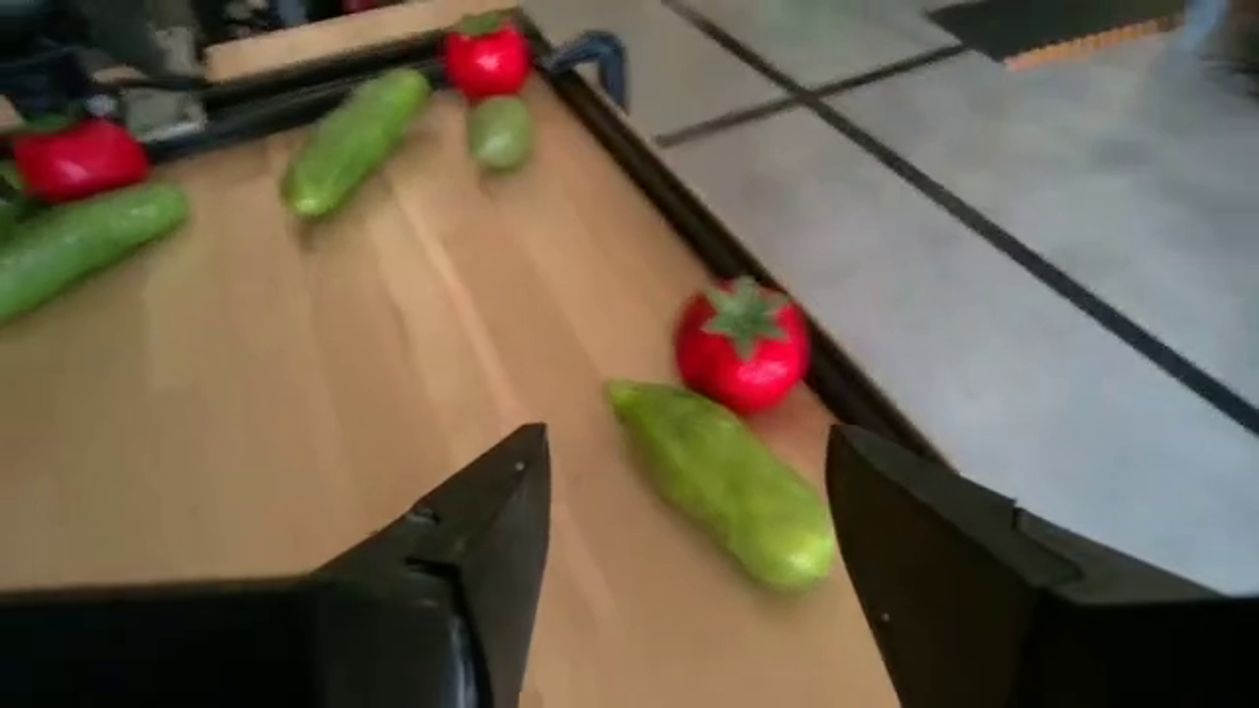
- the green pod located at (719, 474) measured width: 4.6 centimetres.
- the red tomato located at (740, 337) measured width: 6.6 centimetres.
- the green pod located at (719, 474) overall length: 13.0 centimetres.
